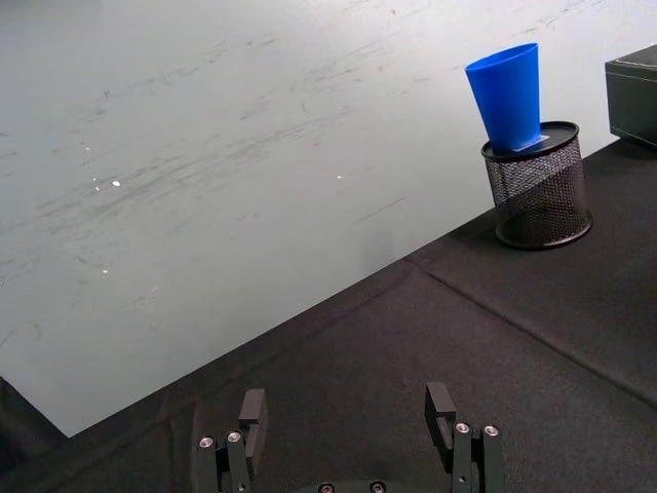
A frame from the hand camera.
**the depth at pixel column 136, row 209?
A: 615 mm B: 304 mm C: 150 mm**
A: 615 mm

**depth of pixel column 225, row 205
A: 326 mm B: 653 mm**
B: 653 mm

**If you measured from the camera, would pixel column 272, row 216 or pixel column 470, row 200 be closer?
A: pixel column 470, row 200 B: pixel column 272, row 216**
B: pixel column 272, row 216

